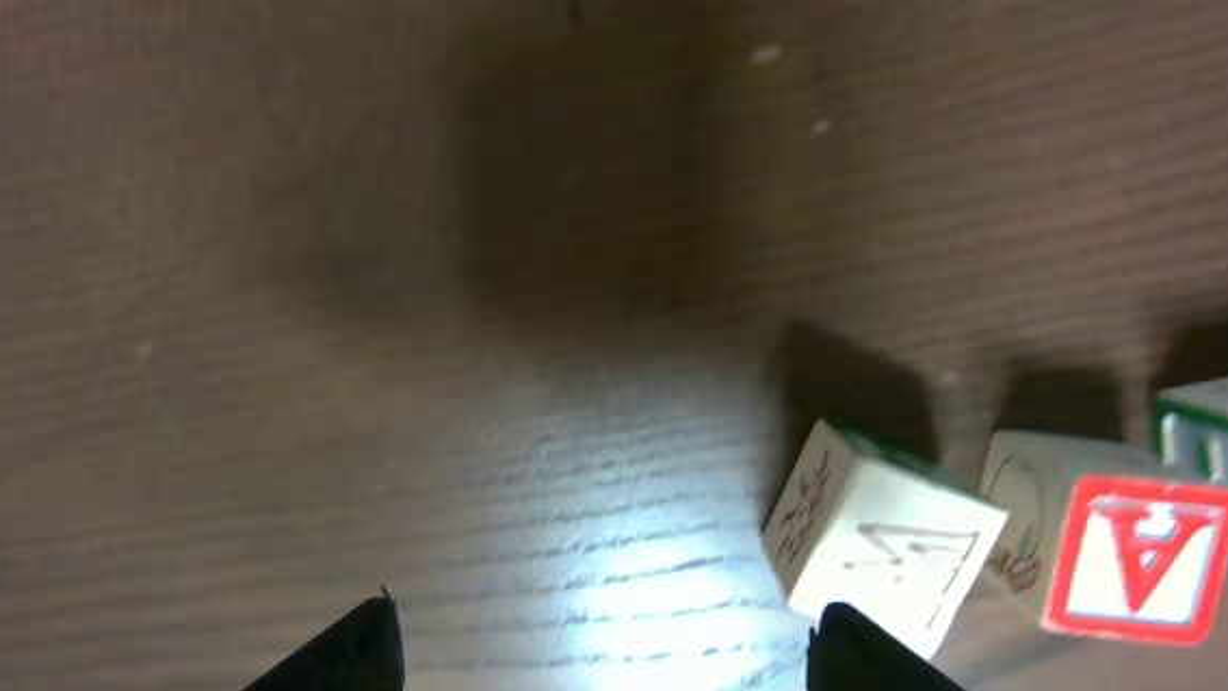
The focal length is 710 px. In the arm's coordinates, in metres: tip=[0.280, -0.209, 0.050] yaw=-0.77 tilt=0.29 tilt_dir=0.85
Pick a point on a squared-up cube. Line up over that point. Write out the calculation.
Squared-up cube: at (878, 538)
Spot straight below the gripper: (606, 501)
Error right in the picture: about 0.047 m
Error up in the picture: about 0.004 m
Picture right, in the arm's axes = (cos(yaw), sin(yaw)) = (cos(-0.77), sin(-0.77)) = (0.718, -0.696)
Picture up, in the arm's axes = (-sin(yaw), cos(yaw)) = (0.696, 0.718)
Move = error right * picture right + error up * picture up = 0.047 * (0.718, -0.696) + 0.004 * (0.696, 0.718) = (0.037, -0.030) m
Target = tip + move = (0.280, -0.209) + (0.037, -0.030) = (0.317, -0.239) m
Length of the move = sqrt(0.037^2 + (-0.030)^2) = 0.048 m
Lined up before moving (within 0.02 m)? 0.048 >= 0.02, so no
